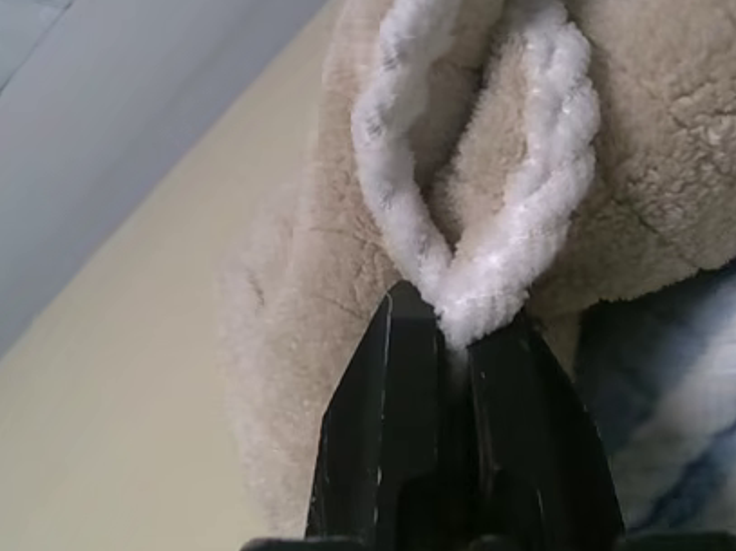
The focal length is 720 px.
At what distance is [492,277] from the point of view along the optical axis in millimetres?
109

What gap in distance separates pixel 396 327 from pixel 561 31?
0.173ft

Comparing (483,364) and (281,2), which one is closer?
(483,364)

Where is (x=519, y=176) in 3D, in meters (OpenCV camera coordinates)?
(0.023, -0.015, 0.109)

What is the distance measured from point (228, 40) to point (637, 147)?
0.903 metres

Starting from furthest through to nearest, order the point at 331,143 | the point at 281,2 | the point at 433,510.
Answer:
the point at 281,2 > the point at 331,143 > the point at 433,510

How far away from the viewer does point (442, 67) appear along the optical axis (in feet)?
0.370

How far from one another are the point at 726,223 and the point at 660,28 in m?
0.035

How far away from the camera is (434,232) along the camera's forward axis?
0.384ft

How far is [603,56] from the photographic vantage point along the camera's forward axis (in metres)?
0.111

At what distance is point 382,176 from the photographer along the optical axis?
11.1 cm

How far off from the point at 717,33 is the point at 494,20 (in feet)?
0.110

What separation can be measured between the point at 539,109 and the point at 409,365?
0.143ft

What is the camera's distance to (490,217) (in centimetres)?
11.5

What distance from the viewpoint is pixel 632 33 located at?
109mm

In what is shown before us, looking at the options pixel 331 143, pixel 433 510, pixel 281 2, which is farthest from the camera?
pixel 281 2

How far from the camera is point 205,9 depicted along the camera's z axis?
0.907 metres

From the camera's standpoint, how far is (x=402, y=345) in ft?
0.345

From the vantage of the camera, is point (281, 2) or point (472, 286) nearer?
point (472, 286)

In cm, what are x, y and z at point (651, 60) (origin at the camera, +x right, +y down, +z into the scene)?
(4.4, -3.3, 10.8)

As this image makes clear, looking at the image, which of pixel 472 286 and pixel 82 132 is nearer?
pixel 472 286

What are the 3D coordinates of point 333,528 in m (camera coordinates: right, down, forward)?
(-0.004, 0.029, 0.084)
